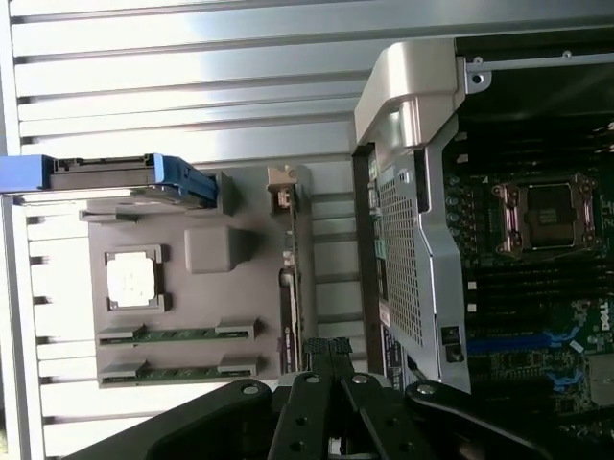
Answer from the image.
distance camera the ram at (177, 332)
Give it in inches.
~14.0 in
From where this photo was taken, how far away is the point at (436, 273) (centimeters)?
~20.4 cm
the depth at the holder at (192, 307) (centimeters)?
~36.1 cm
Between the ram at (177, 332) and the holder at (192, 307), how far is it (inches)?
~1.0 in
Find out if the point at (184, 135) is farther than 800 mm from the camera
No
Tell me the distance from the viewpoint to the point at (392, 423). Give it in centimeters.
~8.4 cm
